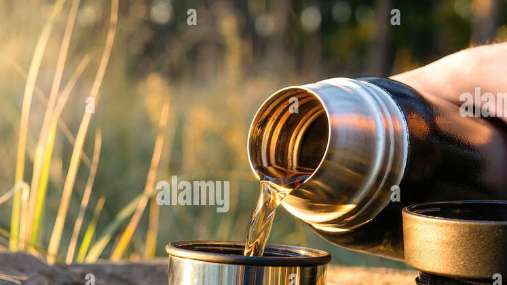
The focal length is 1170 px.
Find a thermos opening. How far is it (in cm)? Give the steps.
Location: (288, 135)
Edge pixels: (269, 180), (308, 90)
Size in the image = √((308 - 269)² + (180 - 90)²) = 98 px
Real size ≈ 5.2 cm
Depth = focal length × real size / size in the image = 1170 × 5.2 / 98 = 62.1 cm
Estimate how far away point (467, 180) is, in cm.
61.3
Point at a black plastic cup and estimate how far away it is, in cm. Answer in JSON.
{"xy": [495, 279], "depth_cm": 52.9}
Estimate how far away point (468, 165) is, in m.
0.612
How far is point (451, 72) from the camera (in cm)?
62.2
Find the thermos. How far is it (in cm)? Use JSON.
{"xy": [398, 162], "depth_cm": 58.4}
